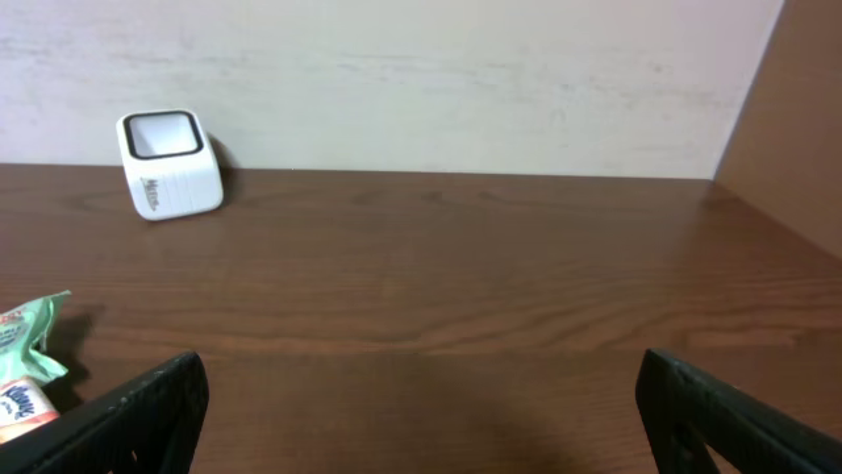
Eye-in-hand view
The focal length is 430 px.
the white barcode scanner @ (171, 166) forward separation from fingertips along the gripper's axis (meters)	0.359
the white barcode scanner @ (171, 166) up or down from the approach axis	down
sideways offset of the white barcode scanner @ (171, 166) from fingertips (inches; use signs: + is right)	-10.2
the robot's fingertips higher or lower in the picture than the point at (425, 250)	lower
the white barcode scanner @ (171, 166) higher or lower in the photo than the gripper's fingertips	higher
